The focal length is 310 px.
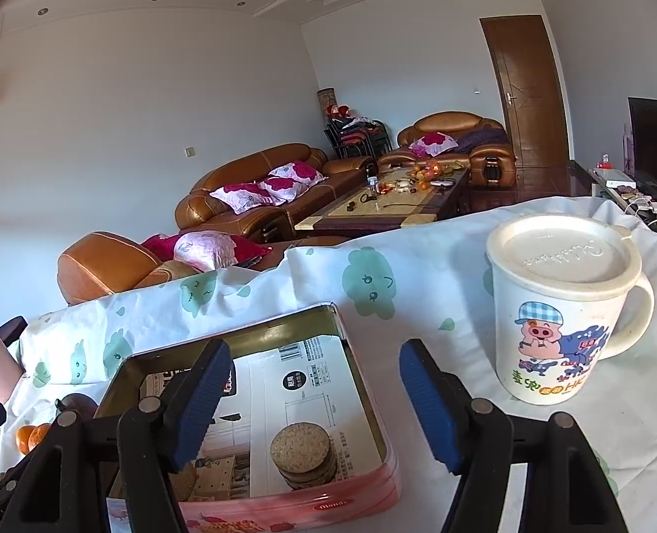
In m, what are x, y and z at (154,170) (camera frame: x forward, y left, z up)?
(2.289, 1.523, 0.847)

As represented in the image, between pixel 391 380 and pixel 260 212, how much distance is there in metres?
2.11

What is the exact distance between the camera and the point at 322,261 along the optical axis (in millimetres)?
280

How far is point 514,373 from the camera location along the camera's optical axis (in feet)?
0.51

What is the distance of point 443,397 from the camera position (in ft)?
0.26

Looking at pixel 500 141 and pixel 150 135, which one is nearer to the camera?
pixel 150 135

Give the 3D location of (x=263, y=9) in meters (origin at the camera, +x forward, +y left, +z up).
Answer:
(2.858, 0.789, 3.340)

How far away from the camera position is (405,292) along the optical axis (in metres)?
0.25

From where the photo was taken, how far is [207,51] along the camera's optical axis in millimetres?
2553

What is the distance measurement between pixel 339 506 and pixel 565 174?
4.21 m

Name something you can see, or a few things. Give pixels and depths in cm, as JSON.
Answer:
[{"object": "white lidded pig mug", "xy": [559, 309], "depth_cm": 11.1}, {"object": "tin", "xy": [310, 503], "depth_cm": 10.4}]

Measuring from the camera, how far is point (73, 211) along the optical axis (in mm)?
1711

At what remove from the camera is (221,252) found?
1.34 m

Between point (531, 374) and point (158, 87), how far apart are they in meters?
3.18

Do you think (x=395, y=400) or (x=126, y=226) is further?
(x=126, y=226)

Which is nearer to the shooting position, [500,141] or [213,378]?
[213,378]

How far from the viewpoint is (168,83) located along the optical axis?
7.440 feet

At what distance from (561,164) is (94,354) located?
15.128 feet
